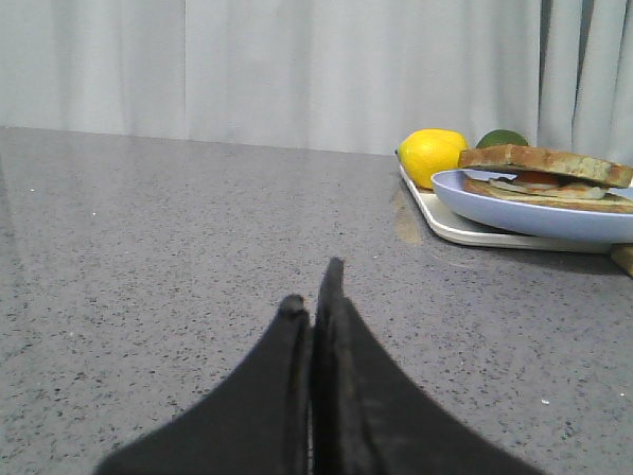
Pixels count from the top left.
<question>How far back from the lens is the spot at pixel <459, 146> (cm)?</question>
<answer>Estimated at 61 cm.</answer>
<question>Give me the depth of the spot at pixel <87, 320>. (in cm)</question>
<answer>Maybe 31 cm.</answer>
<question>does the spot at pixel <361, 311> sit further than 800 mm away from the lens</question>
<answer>no</answer>
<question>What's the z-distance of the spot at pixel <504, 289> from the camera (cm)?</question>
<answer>It's 38 cm away.</answer>
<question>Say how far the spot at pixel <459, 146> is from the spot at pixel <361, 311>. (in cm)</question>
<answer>approx 35 cm</answer>
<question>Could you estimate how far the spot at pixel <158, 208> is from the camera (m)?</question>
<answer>Roughly 0.50 m.</answer>
